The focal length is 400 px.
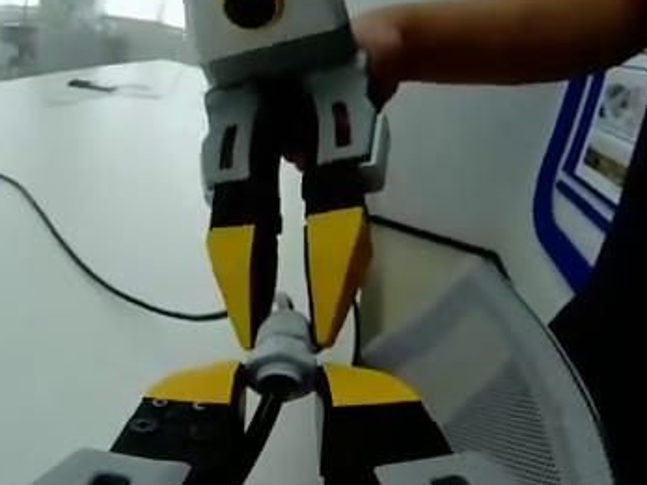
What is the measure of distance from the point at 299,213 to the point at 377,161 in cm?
54.8

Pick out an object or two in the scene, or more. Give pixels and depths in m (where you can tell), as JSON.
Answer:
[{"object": "gland", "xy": [280, 355], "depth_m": 0.110}, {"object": "black cable", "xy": [260, 429]}]

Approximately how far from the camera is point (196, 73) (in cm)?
175.1

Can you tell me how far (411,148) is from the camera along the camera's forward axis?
2.458 m

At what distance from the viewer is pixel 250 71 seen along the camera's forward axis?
0.179 metres

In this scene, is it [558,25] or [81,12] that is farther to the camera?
[81,12]

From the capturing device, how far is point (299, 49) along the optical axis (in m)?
0.168

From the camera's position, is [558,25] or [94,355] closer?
[558,25]

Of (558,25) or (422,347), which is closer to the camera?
(558,25)

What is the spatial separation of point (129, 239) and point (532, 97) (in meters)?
2.483

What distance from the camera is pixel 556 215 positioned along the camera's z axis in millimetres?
1991

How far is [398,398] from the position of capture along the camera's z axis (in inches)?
3.63

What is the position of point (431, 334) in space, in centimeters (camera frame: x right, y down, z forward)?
(10.6, 9.1, 36.9)

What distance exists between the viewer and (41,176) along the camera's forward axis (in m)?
0.529

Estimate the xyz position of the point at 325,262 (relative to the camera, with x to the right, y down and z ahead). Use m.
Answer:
(0.001, 0.007, 0.143)

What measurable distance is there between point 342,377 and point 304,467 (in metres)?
0.242

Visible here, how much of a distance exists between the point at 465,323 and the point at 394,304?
1.721m

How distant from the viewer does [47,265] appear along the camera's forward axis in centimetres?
37.7
